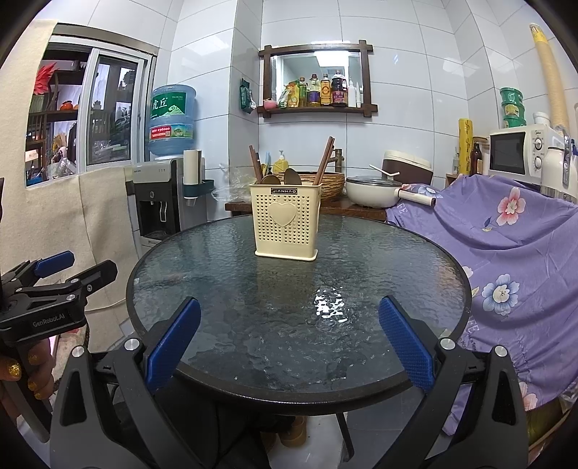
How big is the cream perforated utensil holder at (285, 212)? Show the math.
True size ≈ 13.5 cm
Edges: (253, 222), (318, 222)
Size in pixels = 318 − 253 = 65 px
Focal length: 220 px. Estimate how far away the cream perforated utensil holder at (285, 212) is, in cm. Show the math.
Distance = focal length × true size / size in pixels = 220 × 13.5 / 65 = 45.7 cm
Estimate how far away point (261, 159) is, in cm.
148.0
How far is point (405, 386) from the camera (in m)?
0.168
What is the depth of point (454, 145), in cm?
107.6
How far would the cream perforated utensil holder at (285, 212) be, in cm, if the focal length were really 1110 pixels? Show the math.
Distance = focal length × true size / size in pixels = 1110 × 13.5 / 65 = 230.5 cm
